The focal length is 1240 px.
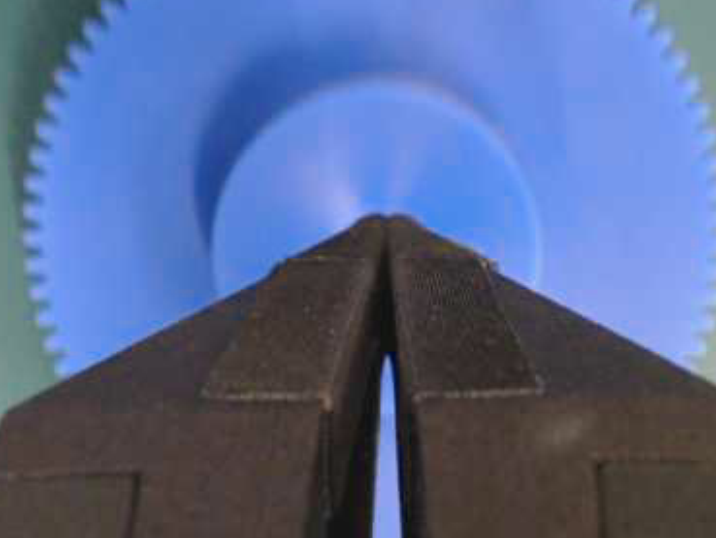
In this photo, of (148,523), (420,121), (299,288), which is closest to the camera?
(148,523)

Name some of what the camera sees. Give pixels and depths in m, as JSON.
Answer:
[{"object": "small gear", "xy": [375, 146], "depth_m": 0.207}]

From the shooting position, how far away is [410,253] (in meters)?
0.141

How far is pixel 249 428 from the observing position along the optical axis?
9.6 centimetres

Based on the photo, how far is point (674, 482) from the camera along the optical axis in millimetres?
86

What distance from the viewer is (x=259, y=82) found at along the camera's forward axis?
21.3 cm

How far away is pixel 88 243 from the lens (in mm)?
220

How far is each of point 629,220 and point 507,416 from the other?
129 mm

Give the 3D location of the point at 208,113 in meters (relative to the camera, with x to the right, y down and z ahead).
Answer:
(-0.026, -0.027, 0.215)

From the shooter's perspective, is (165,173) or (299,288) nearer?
(299,288)

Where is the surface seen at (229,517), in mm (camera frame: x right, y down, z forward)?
(-9, 18, 90)

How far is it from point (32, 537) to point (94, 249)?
5.65 inches

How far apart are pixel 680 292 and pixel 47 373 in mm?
119

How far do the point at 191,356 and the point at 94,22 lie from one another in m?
0.120

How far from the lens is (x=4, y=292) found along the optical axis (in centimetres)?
23.6

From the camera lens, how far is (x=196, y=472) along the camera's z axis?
92 millimetres

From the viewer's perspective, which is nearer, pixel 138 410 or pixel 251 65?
pixel 138 410

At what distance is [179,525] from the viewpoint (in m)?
0.090
